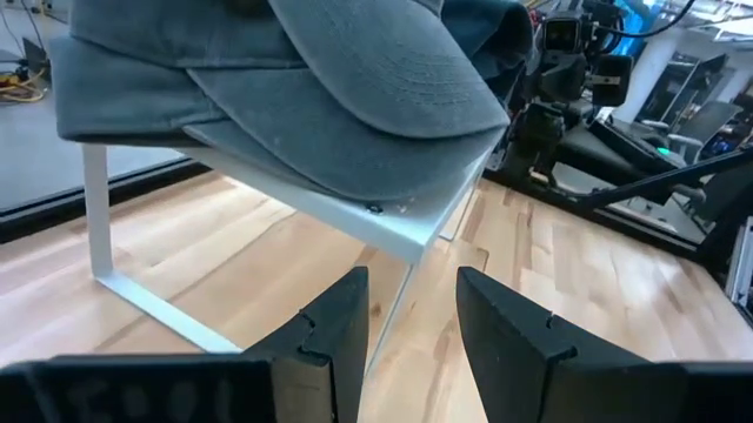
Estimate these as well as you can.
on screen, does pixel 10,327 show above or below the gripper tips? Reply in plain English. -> Pixel 10,327 appears below the gripper tips in the photo.
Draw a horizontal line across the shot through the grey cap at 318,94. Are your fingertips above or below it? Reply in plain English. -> In the shot, the fingertips are below the grey cap at 318,94.
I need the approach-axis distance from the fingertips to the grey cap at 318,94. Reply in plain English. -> It's 0.090 m.
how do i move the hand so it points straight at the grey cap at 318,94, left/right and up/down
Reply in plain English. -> Approximately 0.039 m to the left and 0.048 m up.
